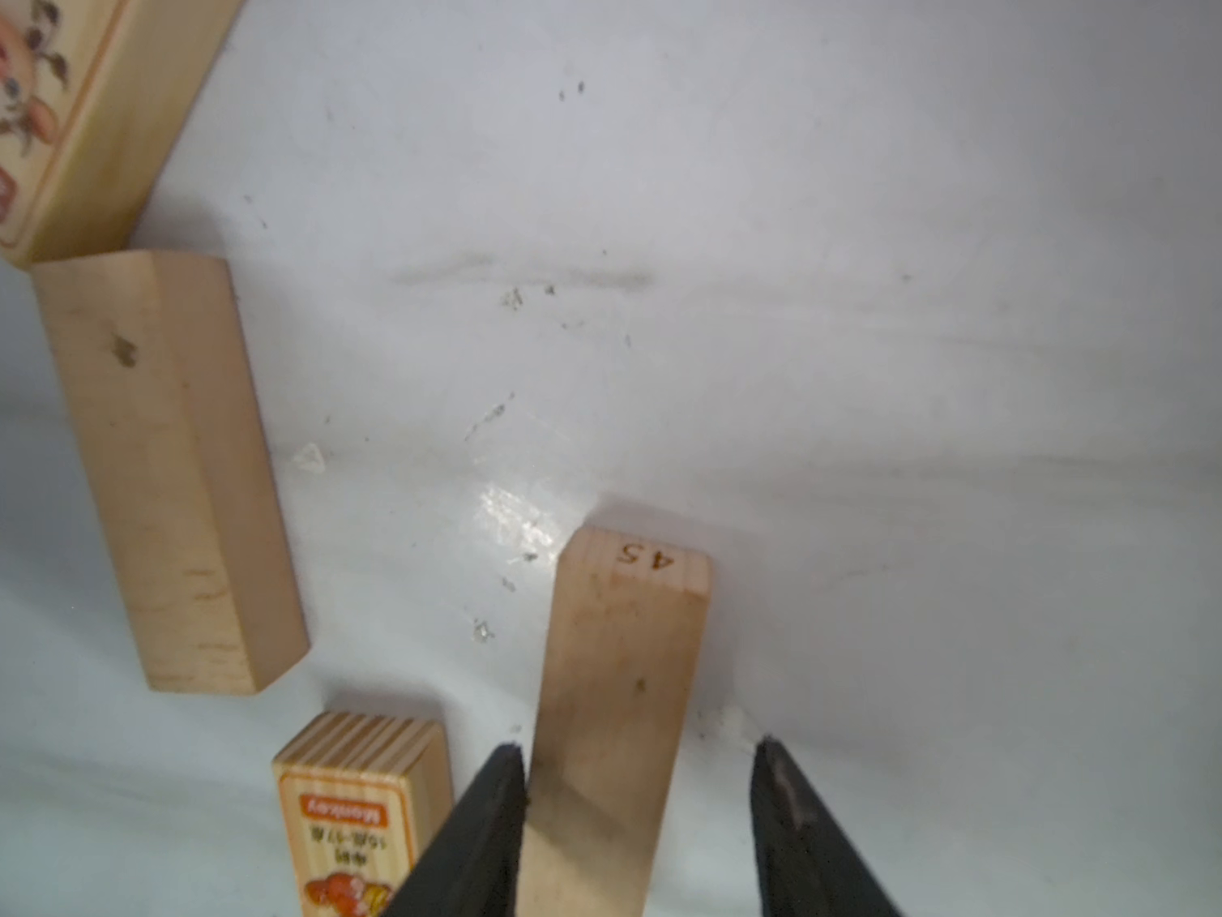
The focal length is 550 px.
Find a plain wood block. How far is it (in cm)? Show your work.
Pixel: (144, 332)
Opposite edges: (125, 252), (221, 693)
Size in pixels = √((221 - 125)² + (693 - 252)²) = 451 px
True size ≈ 7.4 cm
Depth = focal length × true size / size in pixels = 550 × 7.4 / 451 = 9.0 cm
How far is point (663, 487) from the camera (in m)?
0.095
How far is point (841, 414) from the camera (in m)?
0.088
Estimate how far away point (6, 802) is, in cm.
14.3
